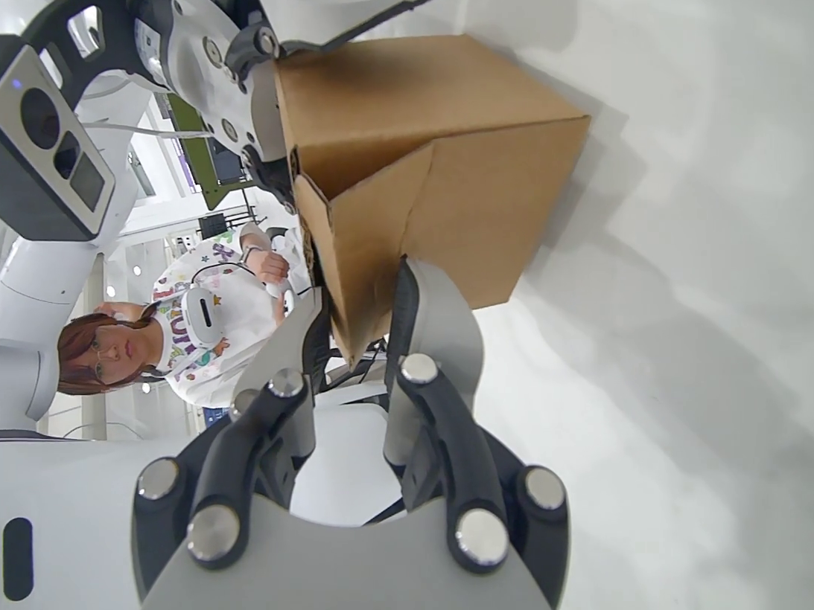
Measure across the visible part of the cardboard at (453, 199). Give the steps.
Actual size: about 10.9 cm
Opposite edges: (406, 38), (485, 305)
Size in the image = sqrt((485 - 406)^2 + (305 - 38)^2) = 278 px
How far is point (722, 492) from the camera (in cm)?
9.5
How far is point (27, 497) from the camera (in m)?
0.31
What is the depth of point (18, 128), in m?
0.10
